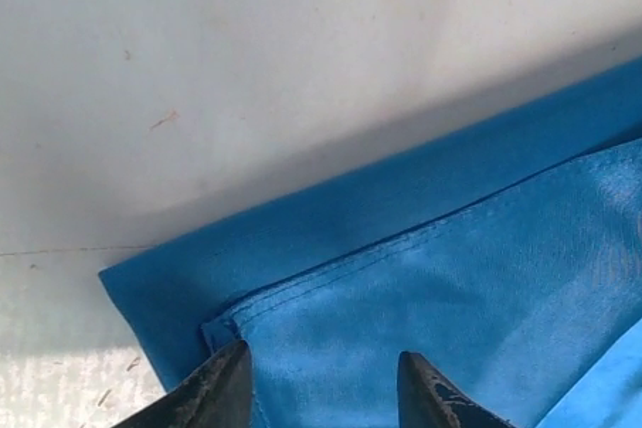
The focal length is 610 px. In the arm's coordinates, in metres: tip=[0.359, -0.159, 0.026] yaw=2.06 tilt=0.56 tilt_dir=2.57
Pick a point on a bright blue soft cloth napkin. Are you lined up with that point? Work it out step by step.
Bright blue soft cloth napkin: pixel (529, 252)
Where the gripper would land: (304, 344)
Offset right in the picture ≈ 0.067 m
Offset up in the picture ≈ 0.011 m
Picture right, in the arm's axes = (cos(yaw), sin(yaw)) = (cos(2.06), sin(2.06)) = (-0.470, 0.883)
Picture up, in the arm's axes = (-sin(yaw), cos(yaw)) = (-0.883, -0.470)
Move = offset right × picture right + offset up × picture up = 0.067 × (-0.470, 0.883) + 0.011 × (-0.883, -0.470) = (-0.041, 0.054) m
Target = tip + move = (0.359, -0.159) + (-0.041, 0.054) = (0.318, -0.105) m
Length of the move = √((-0.041)² + 0.054²) = 0.068 m
Lined up (within 0.02 m)? 0.068 ≥ 0.02, so no
